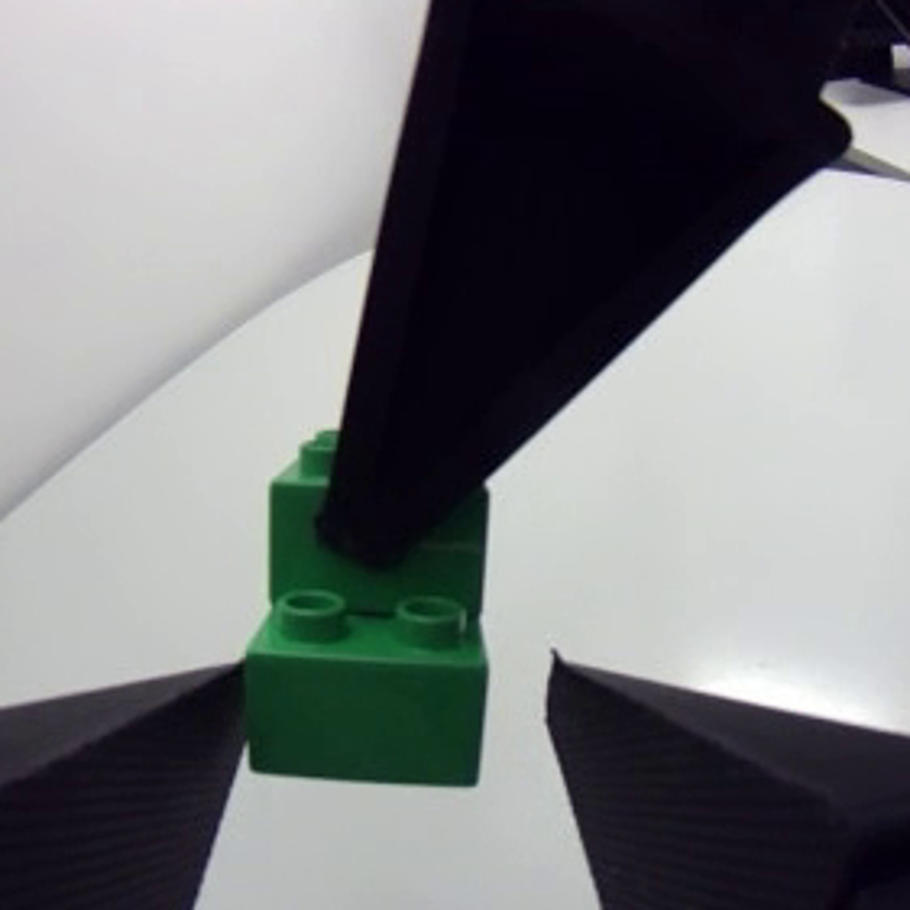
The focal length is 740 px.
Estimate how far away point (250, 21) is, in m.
0.687
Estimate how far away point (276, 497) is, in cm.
10.5
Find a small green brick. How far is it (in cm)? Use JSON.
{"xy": [357, 681], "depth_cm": 9.5}
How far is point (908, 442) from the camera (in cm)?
35.6
